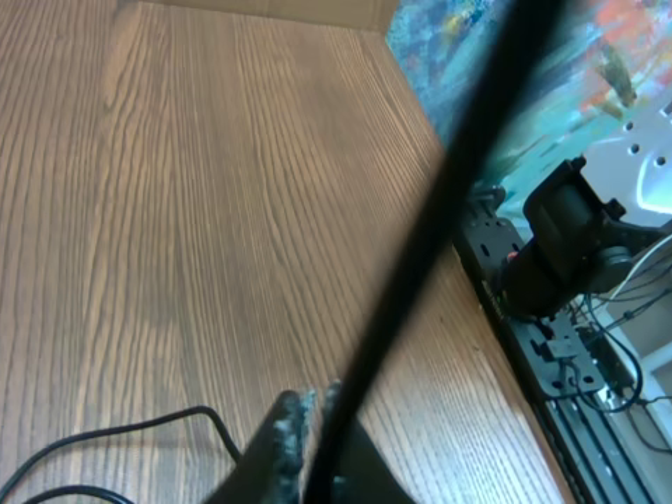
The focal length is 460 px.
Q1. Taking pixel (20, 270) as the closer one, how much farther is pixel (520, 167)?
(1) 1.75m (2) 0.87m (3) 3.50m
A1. 2

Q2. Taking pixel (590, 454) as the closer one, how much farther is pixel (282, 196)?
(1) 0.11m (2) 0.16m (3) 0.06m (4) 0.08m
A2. 1

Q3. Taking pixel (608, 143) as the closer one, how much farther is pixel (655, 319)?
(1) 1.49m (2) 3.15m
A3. 1

